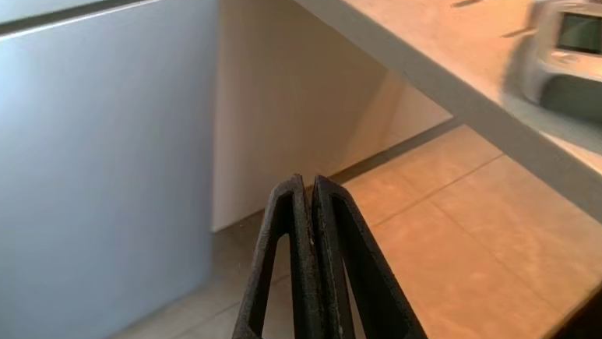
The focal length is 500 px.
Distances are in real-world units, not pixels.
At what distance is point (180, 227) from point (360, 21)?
601 millimetres

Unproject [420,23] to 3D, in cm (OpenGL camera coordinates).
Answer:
(13.4, 16.5, -59.7)

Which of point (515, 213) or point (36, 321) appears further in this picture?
point (515, 213)

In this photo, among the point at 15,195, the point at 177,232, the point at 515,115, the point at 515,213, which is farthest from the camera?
the point at 515,213

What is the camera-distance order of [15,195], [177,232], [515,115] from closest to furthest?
[515,115]
[15,195]
[177,232]

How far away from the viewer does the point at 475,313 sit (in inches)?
51.55

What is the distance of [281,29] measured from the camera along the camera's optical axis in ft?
3.201

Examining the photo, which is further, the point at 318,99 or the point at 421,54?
the point at 318,99

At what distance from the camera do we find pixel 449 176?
1.660 meters

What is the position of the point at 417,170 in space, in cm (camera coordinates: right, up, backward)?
(37.3, -0.5, -165.8)

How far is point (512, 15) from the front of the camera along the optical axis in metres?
0.635

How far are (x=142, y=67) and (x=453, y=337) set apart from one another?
985 mm

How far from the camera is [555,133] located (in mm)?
477

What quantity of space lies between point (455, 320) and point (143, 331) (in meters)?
0.783

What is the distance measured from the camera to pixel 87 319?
100.9 cm

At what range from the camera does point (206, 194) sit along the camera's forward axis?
1.016 metres

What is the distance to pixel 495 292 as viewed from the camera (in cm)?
136.6

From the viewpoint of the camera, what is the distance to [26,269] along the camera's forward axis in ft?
2.652

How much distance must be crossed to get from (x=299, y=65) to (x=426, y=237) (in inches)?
26.67

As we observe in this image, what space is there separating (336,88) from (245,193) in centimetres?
33.6

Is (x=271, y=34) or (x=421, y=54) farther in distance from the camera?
(x=271, y=34)

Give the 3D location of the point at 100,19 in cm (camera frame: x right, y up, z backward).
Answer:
(-25.9, 19.3, -64.3)

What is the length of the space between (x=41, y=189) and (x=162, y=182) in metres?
0.220
